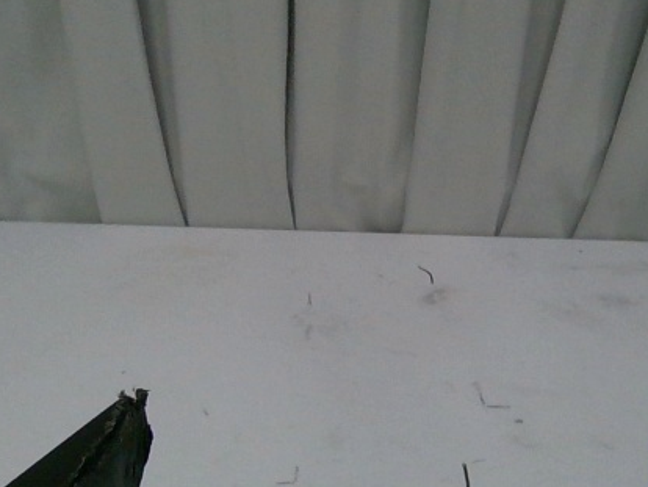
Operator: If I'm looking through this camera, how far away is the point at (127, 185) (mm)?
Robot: About 669 millimeters from the camera.
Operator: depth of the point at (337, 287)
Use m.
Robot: 0.608 meters.
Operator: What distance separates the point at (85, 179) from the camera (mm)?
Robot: It's 685 millimeters away.
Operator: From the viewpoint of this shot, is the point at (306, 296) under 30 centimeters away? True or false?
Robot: False
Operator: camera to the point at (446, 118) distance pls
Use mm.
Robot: Somewhere near 609 millimeters.
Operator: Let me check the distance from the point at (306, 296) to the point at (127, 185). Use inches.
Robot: 9.2 inches
